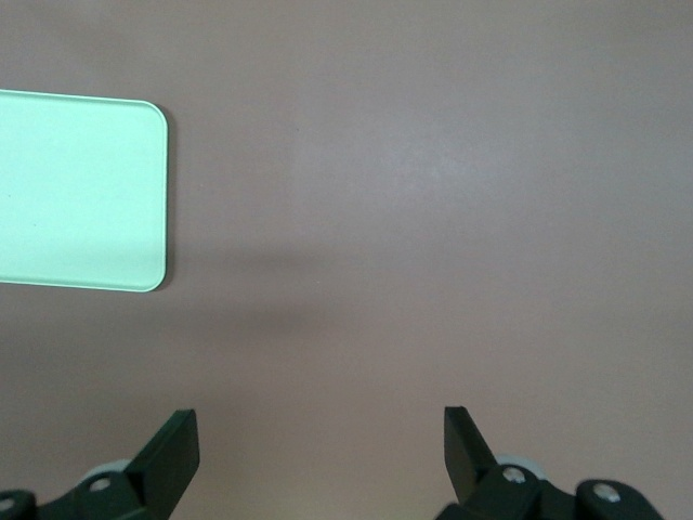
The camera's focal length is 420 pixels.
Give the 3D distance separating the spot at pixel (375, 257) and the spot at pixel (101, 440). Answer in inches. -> 20.1
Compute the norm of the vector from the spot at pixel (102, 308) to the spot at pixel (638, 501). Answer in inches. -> 26.7
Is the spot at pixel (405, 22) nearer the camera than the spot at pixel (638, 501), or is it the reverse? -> spot at pixel (638, 501)
